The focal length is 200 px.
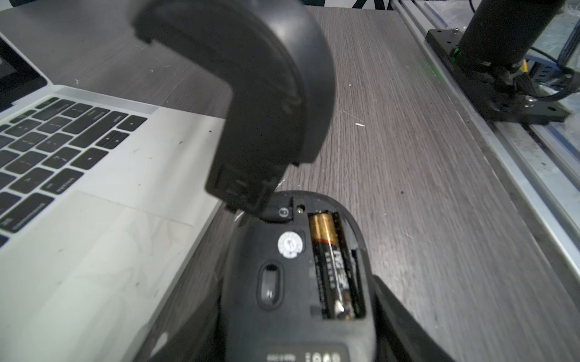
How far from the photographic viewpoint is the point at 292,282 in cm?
7.3

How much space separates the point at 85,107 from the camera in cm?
17.9

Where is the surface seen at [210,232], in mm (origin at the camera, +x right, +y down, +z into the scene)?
(-49, 32, 117)

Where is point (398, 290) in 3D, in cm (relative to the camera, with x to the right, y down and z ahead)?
(5.2, 5.5, 10.3)

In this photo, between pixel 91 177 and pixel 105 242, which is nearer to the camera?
pixel 105 242

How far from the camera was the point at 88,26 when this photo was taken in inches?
12.33

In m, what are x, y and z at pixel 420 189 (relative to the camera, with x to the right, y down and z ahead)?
(0.087, 0.010, 0.142)

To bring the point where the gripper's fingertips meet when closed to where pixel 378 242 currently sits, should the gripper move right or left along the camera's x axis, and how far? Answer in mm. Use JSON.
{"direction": "right", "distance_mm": 48}

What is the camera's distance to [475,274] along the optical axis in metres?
0.109

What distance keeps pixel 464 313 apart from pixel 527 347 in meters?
0.025

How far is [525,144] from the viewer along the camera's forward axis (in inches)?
6.80

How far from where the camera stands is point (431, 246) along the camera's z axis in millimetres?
117

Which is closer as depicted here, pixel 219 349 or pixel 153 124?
pixel 219 349

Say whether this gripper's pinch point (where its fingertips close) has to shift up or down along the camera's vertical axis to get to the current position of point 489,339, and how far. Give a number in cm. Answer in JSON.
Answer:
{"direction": "down", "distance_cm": 2.0}

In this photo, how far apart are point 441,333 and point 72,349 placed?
0.157 metres

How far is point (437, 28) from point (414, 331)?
429 mm

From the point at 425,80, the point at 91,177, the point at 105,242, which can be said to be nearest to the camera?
the point at 105,242

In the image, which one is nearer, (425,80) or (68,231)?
(68,231)

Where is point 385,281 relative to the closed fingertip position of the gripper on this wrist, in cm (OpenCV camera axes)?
(4.6, 0.2, 1.0)

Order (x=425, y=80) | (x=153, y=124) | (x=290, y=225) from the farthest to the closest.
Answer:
1. (x=425, y=80)
2. (x=153, y=124)
3. (x=290, y=225)

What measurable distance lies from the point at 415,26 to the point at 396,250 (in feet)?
1.263

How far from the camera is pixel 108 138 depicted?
0.156 metres

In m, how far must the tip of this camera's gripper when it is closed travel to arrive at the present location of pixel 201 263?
0.052

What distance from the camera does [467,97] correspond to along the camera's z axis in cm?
21.6

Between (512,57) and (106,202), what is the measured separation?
0.385 metres

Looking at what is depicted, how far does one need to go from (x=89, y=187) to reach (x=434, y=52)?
398mm

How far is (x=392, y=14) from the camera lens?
1.309ft
